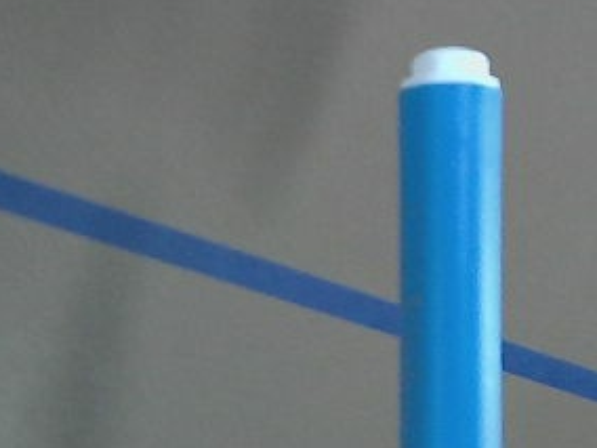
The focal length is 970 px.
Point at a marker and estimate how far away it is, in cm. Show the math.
Location: (450, 95)
Opposite edges: (402, 377), (499, 377)
Size in the image = 499 - 402 = 97 px
Real size: about 1.3 cm
Distance = focal length * real size / size in the image = 970 * 1.3 / 97 = 13.0 cm
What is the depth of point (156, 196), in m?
0.273
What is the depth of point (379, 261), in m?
0.302
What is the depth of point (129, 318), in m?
0.283
